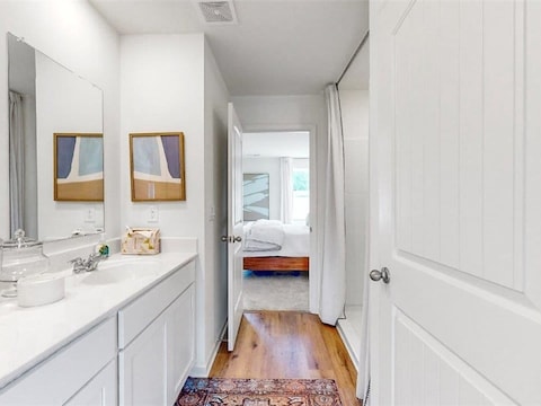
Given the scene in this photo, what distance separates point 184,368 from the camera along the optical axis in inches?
70.0

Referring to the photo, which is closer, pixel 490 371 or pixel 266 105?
pixel 490 371

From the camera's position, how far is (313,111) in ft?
10.5

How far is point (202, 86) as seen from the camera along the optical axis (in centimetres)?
202

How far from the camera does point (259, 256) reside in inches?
175

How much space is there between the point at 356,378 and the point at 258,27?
2386 mm

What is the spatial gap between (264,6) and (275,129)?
4.94ft

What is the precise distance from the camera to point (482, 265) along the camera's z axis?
0.62m

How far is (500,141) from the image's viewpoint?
58cm

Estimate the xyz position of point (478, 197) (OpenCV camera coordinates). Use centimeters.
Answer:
(43, -1, 64)

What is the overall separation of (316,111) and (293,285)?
2288 millimetres

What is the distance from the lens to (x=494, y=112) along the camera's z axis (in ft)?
1.94

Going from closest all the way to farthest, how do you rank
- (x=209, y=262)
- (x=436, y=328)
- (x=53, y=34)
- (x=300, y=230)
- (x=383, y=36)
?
1. (x=436, y=328)
2. (x=383, y=36)
3. (x=53, y=34)
4. (x=209, y=262)
5. (x=300, y=230)

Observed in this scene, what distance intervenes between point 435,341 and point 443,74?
667 mm

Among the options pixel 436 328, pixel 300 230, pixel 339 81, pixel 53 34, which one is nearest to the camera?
pixel 436 328

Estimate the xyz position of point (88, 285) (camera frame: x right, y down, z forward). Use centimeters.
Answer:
(-83, 38, 139)

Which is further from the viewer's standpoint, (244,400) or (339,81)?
(339,81)

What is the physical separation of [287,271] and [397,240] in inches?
148

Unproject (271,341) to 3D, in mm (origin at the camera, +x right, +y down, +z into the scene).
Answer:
(3, 1153, 2559)

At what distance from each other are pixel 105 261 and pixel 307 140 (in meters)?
4.56

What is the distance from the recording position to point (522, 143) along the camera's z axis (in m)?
0.53

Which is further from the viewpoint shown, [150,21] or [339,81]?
[339,81]

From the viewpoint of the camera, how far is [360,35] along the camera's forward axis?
209 centimetres
